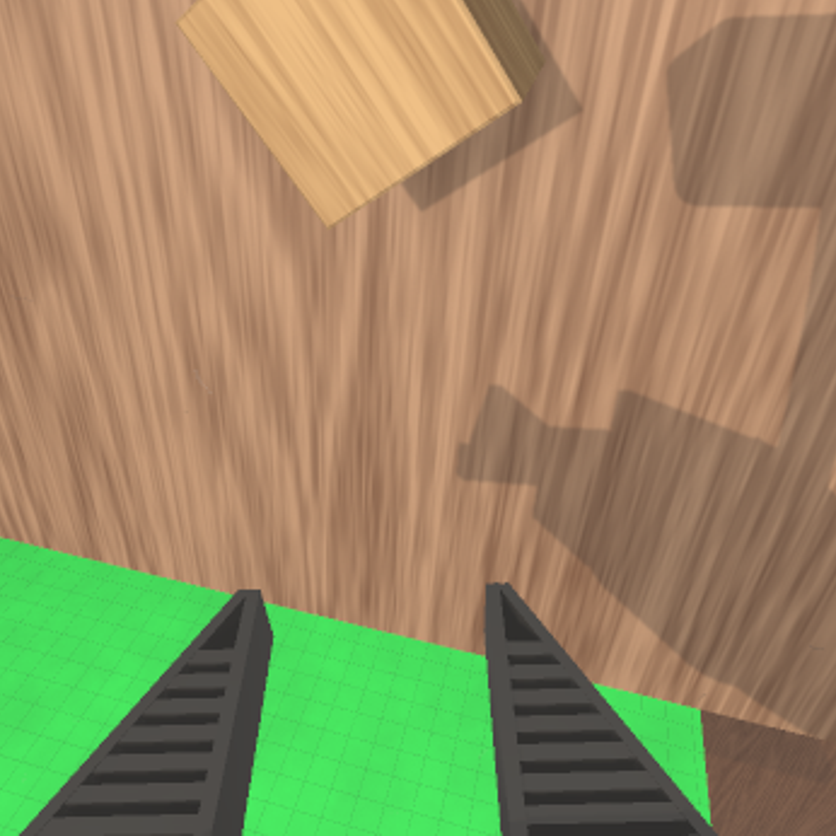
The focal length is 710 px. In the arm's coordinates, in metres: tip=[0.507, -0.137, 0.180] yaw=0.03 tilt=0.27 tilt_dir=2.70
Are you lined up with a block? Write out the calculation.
Block: at (363, 47)
Spot straight below the gripper: (485, 308)
Offset right in the picture ≈ -0.016 m
Offset up in the picture ≈ 0.080 m
Picture right, in the arm's axes = (cos(yaw), sin(yaw)) = (cos(0.03), sin(0.03)) = (1.000, 0.030)
Picture up, in the arm's axes = (-sin(yaw), cos(yaw)) = (-0.030, 1.000)
Move = offset right × picture right + offset up × picture up = -0.016 × (1.000, 0.030) + 0.080 × (-0.030, 1.000) = (-0.018, 0.080) m
Goal = tip + move = (0.507, -0.137) + (-0.018, 0.080) = (0.489, -0.057) m
Distance to move = √((-0.018)² + 0.080²) = 0.082 m
Lined up (within 0.02 m)? 0.082 ≥ 0.02, so no
